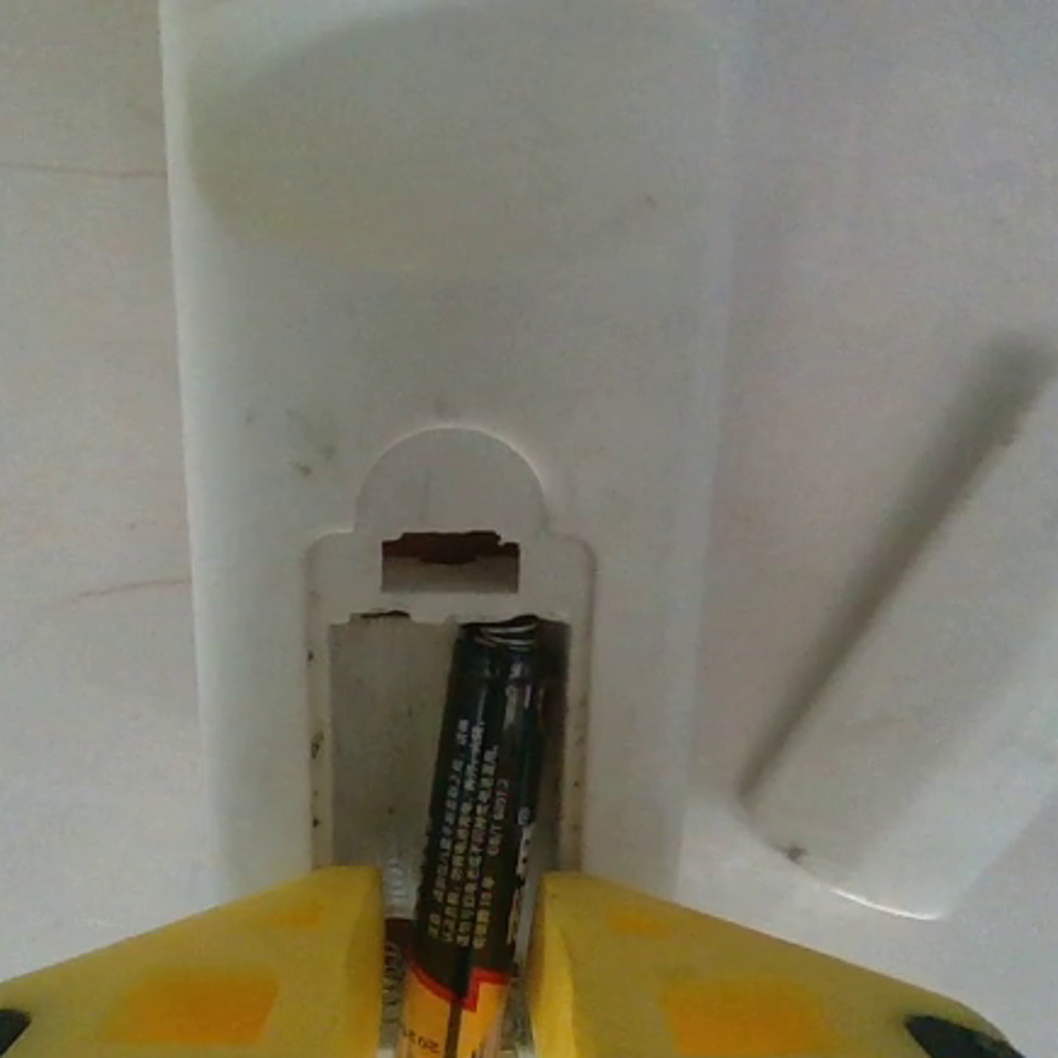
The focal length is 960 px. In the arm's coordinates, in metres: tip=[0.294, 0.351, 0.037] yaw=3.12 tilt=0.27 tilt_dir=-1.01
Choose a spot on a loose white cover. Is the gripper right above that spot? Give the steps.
Loose white cover: at (993, 706)
Where the gripper would land: (466, 925)
Gap right in the image ≈ 0.052 m
Gap up in the image ≈ 0.021 m
Image right, in the arm's axes = (cos(yaw), sin(yaw)) = (cos(3.12), sin(3.12)) = (-1.000, 0.022)
Image up, in the arm's axes = (-sin(yaw), cos(yaw)) = (-0.022, -1.000)
Move = gap right * image right + gap up * image up = 0.052 * (-1.000, 0.022) + 0.021 * (-0.022, -1.000) = (-0.052, -0.020) m
Target = tip + move = (0.294, 0.351) + (-0.052, -0.020) = (0.242, 0.331) m
Distance to move = sqrt((-0.052)^2 + (-0.020)^2) = 0.056 m
Lined up (within 0.02 m)? 0.056 >= 0.02, so no
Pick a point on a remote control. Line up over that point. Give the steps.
Remote control: at (446, 319)
Where the gripper would land: (466, 925)
Gap right in the image ≈ -0.001 m
Gap up in the image ≈ 0.057 m
Image right, in the arm's axes = (cos(yaw), sin(yaw)) = (cos(3.12), sin(3.12)) = (-1.000, 0.022)
Image up, in the arm's axes = (-sin(yaw), cos(yaw)) = (-0.022, -1.000)
Move = gap right * image right + gap up * image up = -0.001 * (-1.000, 0.022) + 0.057 * (-0.022, -1.000) = (0.000, -0.057) m
Target = tip + move = (0.294, 0.351) + (0.000, -0.057) = (0.294, 0.294) m
Distance to move = sqrt(0.000^2 + (-0.057)^2) = 0.057 m
Lined up to begin with (within 0.02 m)? 0.057 >= 0.02, so no
